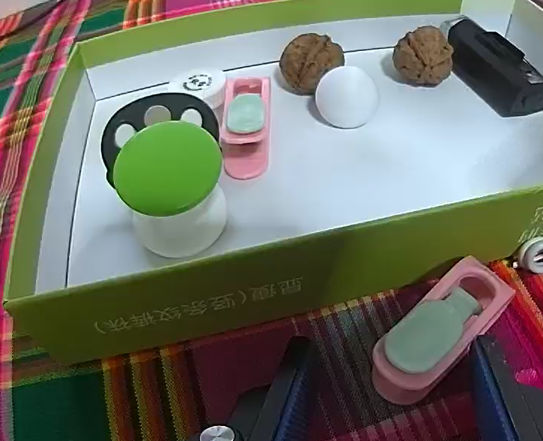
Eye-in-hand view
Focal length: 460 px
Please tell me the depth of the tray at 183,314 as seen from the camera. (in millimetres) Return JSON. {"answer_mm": 120}
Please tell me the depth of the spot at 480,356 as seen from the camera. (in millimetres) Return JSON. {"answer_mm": 97}
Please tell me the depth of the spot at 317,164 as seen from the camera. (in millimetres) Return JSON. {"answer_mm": 176}
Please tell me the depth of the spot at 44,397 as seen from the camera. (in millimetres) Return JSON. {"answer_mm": 126}
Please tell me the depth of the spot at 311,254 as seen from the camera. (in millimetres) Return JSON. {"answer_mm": 112}
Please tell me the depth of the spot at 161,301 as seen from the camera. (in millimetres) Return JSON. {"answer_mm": 114}
